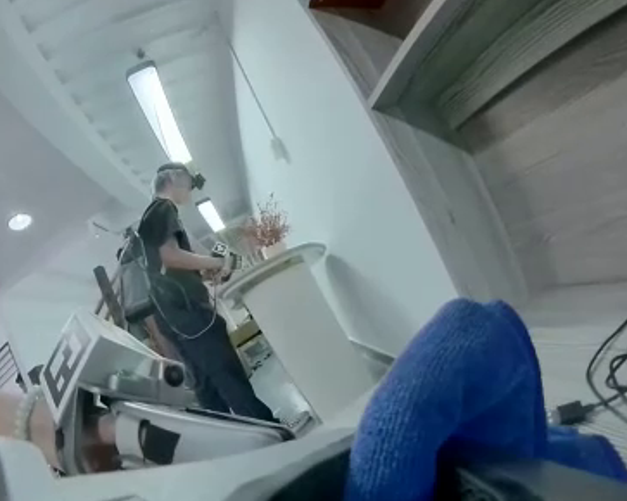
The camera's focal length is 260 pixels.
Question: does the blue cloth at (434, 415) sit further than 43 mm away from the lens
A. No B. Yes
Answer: B.

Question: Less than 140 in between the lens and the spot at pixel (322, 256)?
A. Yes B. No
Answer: A.

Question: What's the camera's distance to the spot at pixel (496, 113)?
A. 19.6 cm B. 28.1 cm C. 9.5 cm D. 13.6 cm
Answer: B.

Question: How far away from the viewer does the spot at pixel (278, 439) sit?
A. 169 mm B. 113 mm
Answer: B.

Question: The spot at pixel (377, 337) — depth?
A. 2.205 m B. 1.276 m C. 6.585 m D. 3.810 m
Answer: B.

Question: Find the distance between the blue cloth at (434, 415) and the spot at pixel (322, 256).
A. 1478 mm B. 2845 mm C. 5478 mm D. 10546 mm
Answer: A.

